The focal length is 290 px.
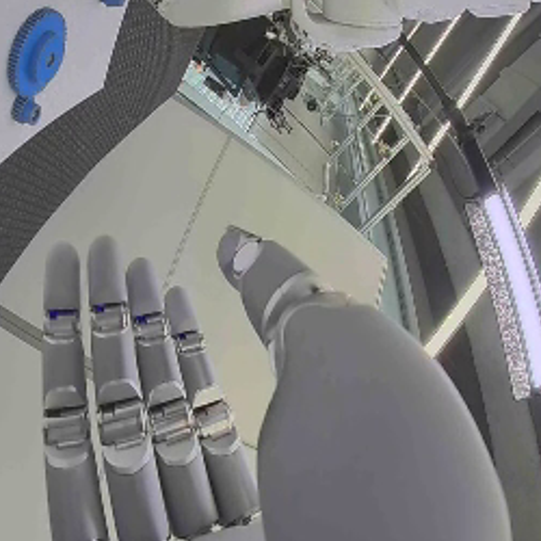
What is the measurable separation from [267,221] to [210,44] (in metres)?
0.925

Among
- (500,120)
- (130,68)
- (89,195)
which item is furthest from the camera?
(500,120)

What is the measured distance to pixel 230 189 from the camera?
1355mm

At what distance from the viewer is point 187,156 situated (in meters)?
1.301

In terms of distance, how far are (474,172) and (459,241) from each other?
205.8 centimetres

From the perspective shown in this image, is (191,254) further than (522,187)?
No

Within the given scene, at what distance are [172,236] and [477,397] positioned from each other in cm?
229.6

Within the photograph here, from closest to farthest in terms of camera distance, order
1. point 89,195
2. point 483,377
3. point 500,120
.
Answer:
point 89,195 → point 483,377 → point 500,120

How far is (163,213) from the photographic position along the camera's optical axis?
49.85 inches

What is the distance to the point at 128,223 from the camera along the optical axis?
121.9 centimetres

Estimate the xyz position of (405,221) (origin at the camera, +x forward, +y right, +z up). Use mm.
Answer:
(3079, 1479, 475)

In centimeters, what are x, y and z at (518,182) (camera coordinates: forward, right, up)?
(235.5, 246.0, 84.8)

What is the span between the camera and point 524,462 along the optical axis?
1.387 meters

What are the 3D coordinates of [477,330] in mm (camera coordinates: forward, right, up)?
(2039, 1693, -315)

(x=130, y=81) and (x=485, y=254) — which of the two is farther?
(x=485, y=254)

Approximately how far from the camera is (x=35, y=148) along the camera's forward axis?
25.1 centimetres

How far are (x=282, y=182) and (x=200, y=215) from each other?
0.409 meters

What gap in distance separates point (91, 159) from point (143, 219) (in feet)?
2.831

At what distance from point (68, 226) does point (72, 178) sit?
953 millimetres

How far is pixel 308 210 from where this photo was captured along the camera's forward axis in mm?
1461

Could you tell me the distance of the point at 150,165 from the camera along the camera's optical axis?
125.3 cm

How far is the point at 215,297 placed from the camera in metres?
1.321

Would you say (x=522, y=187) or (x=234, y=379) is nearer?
(x=234, y=379)
